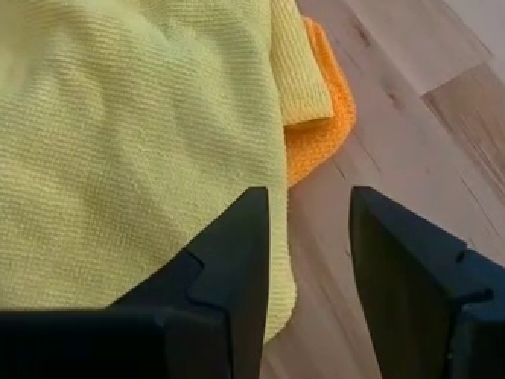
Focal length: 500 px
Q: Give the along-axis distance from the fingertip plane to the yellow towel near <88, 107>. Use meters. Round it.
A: 0.07 m more.
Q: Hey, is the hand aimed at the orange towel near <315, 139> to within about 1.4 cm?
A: no
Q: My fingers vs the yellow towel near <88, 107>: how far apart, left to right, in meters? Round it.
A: It's 0.08 m left.
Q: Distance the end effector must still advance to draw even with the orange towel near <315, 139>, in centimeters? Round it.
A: 10 cm along the approach axis.
